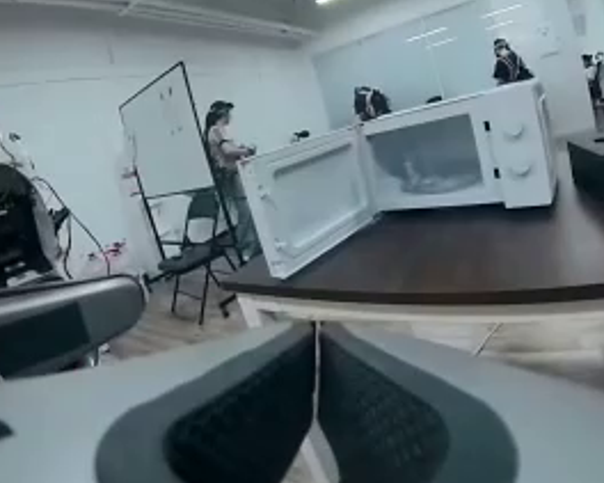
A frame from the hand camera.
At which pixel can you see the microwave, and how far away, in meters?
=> x=461, y=147, 0.7 metres
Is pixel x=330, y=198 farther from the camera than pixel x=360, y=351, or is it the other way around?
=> Pixel x=330, y=198
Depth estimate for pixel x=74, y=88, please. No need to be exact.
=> 2.9 metres
